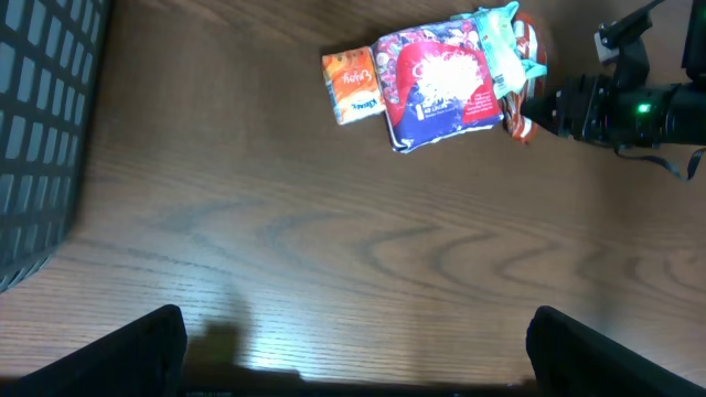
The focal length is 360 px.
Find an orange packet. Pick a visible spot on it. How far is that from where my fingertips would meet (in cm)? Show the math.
Where the fingertips would meet: at (352, 326), depth ≈ 9.5 cm
Orange packet: at (349, 66), depth ≈ 38.5 cm
Ahead = object depth − fingertip depth = 38.5 − 9.5 = 29.0 cm
Right of the fingertips ≈ -0.6 cm
Down from the fingertips ≈ -17.6 cm
Distance = √(ahead² + right² + down²) = √(29.0² + (-0.6)² + (-17.6)²) = 33.9 cm
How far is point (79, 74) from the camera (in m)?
0.308
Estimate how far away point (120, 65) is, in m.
0.358
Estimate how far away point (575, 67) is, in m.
0.509
